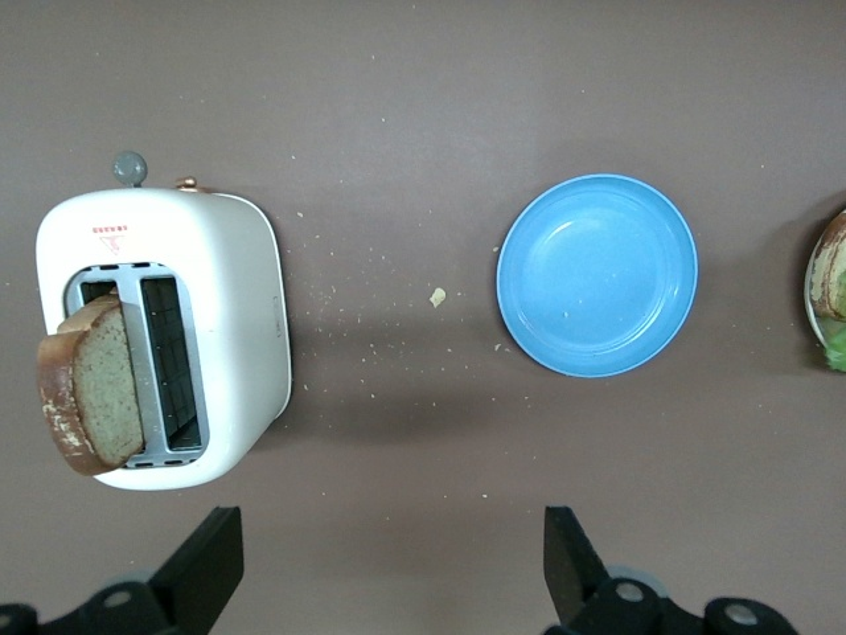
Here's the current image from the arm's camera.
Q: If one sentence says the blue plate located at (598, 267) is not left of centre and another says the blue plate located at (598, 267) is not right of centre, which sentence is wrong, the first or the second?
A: the second
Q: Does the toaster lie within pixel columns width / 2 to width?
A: no
